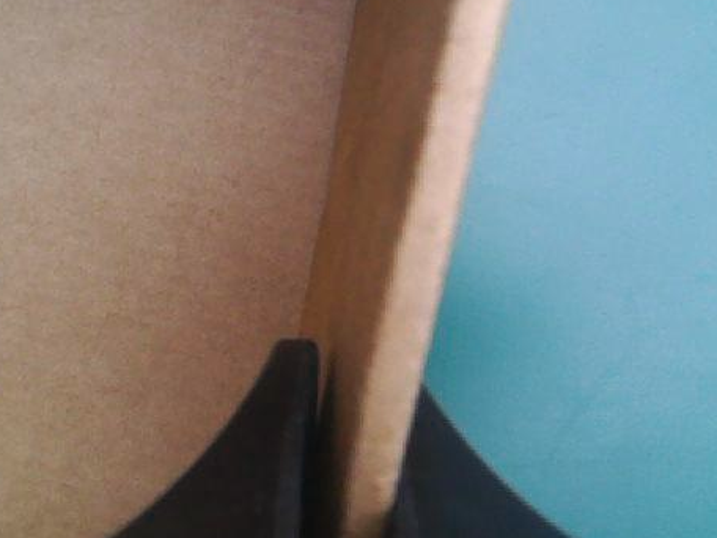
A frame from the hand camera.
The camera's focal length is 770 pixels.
More than 3 inches between the camera and the point at (478, 206)?
A: No
B: Yes

B

how far is the point at (478, 206) from the point at (136, 425) in real life
A: 3.7 inches
B: 8.0 inches

A

If I drew a straight line from the point at (694, 121) to the point at (142, 507), how long would it be?
A: 4.3 inches
B: 6.1 inches
C: 3.0 inches

B

How far from the camera would you say the point at (236, 14) is?
A: 6.3 inches
B: 11.2 inches
C: 3.6 inches

A

is the point at (136, 425) further away than 10 inches from cam
A: No
B: Yes

A

Estimate the distance between the camera and the point at (676, 10).
A: 3.5 inches
B: 7.0 inches

B

